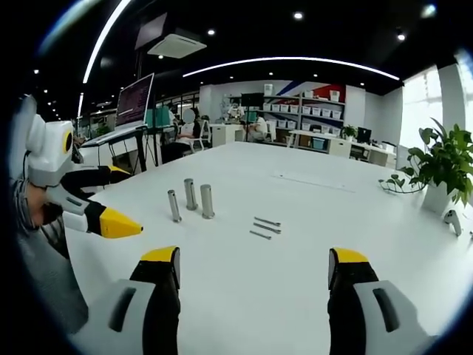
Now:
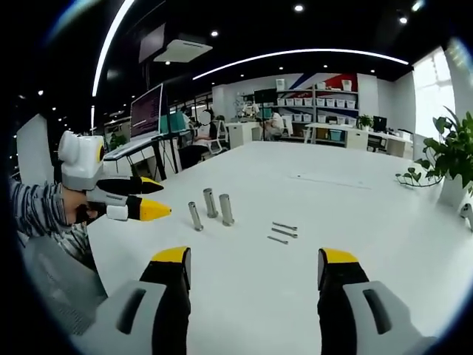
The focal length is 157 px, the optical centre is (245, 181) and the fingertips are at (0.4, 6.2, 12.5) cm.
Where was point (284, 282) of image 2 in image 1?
[270, 278]
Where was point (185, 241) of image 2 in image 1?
[164, 234]
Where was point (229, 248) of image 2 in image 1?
[209, 241]
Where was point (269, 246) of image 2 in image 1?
[252, 241]
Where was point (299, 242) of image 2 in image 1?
[283, 238]
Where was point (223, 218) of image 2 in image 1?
[203, 211]
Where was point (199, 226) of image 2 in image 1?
[177, 218]
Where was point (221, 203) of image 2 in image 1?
[202, 195]
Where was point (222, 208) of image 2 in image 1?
[203, 200]
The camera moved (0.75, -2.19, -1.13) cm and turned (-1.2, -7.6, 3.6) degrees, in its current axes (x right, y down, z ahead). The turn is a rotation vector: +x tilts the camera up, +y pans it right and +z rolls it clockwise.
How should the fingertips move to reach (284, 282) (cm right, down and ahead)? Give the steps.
Same point in image 1: (270, 278)
Lens distortion: too large to triangulate
Depth by eye ≈ 18.0 cm
Right of the camera ≈ 5.4 cm
Down from the camera ≈ 14.1 cm
Offset = (right, down, depth) − fingertips = (5.4, 14.1, 18.0) − (0.4, 6.2, 12.5) = (5.0, 7.9, 5.5) cm
Between the fingers? no
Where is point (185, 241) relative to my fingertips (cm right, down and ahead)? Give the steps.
Same point in image 1: (164, 234)
Lens distortion: too large to triangulate
Depth by eye ≈ 26.9 cm
Right of the camera ≈ -11.7 cm
Down from the camera ≈ 11.5 cm
Offset = (right, down, depth) − fingertips = (-11.7, 11.5, 26.9) − (0.4, 6.2, 12.5) = (-12.1, 5.3, 14.4) cm
Between the fingers? no
